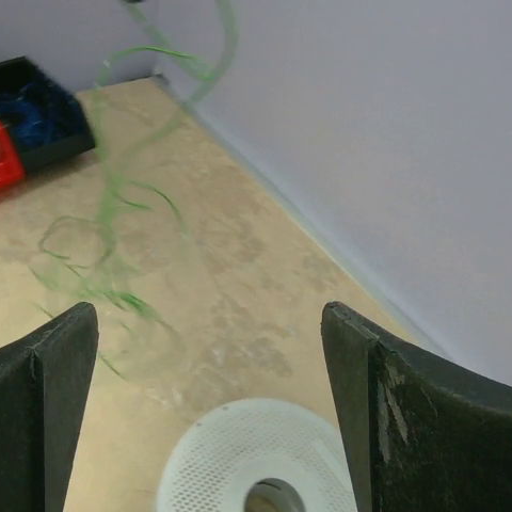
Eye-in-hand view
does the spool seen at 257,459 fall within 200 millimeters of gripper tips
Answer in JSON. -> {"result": false}
